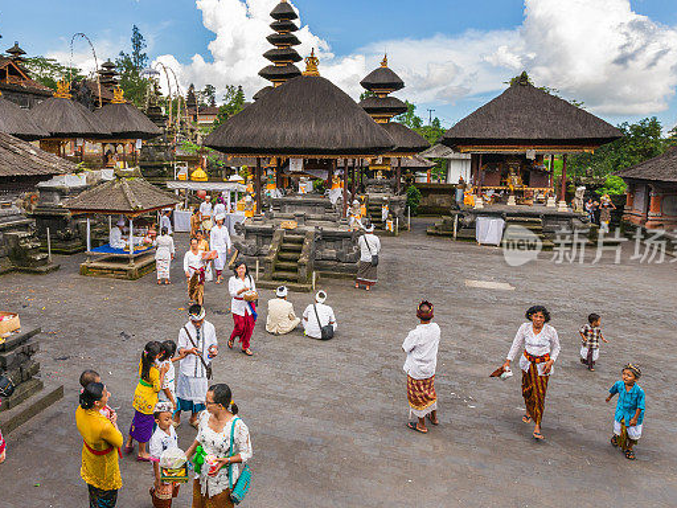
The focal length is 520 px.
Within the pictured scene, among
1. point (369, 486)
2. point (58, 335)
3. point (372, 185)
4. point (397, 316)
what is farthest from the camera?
point (372, 185)

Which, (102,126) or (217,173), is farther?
(217,173)

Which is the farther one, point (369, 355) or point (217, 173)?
point (217, 173)

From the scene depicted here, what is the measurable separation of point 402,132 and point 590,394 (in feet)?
77.9

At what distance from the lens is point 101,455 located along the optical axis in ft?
13.4

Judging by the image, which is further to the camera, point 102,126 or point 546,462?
point 102,126

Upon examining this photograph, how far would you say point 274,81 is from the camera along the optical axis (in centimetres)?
2793

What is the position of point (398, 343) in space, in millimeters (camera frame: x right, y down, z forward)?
(1120, 1725, 10363)

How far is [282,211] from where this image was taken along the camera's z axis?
17.6 m

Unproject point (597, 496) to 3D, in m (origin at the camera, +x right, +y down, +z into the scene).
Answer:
(2.71, 2.58, 6.02)

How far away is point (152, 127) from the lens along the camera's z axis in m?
26.2

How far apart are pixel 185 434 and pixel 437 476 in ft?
9.92

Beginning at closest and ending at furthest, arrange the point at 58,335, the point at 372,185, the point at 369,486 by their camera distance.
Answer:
the point at 369,486 → the point at 58,335 → the point at 372,185

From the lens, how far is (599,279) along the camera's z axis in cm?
1719

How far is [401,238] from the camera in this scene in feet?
79.8

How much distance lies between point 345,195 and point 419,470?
39.3 feet

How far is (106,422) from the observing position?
158 inches

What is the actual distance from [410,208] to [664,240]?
12.1m

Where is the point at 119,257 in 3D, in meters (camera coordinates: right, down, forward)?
(-6.68, 0.10, 15.04)

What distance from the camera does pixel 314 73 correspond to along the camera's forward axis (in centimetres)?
1767

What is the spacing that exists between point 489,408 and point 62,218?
51.4 feet

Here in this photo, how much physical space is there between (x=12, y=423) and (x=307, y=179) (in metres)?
14.8

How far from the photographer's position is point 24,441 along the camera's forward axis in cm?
597
